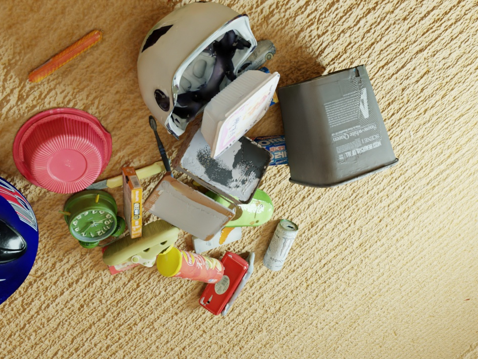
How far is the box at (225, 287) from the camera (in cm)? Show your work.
Edges: (251, 252), (214, 315)
True size across the view ≈ 20.7 cm
Size in the image = √((251 - 214)² + (315 - 252)²) = 73 px
Focal length ≈ 460 px
Distance from the camera = focal length × true size / size in the image = 460 × 20.7 / 73 = 130.4 cm
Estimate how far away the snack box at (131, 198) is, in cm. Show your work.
Edges: (131, 166), (134, 238)
True size across the view ≈ 15.7 cm
Size in the image = √((134 - 131)² + (238 - 166)²) = 72 px
Distance from the camera = focal length × true size / size in the image = 460 × 15.7 / 72 = 100.3 cm
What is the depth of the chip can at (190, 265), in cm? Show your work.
Edges: (156, 257), (222, 276)
True size across the view ≈ 17.3 cm
Size in the image = √((222 - 156)² + (276 - 257)²) = 69 px
Distance from the camera = focal length × true size / size in the image = 460 × 17.3 / 69 = 115.3 cm
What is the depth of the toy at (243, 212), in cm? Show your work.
Edges: (198, 189), (270, 198)
True size across the view ≈ 17.5 cm
Size in the image = √((270 - 198)² + (198 - 189)²) = 73 px
Distance from the camera = focal length × true size / size in the image = 460 × 17.5 / 73 = 110.3 cm
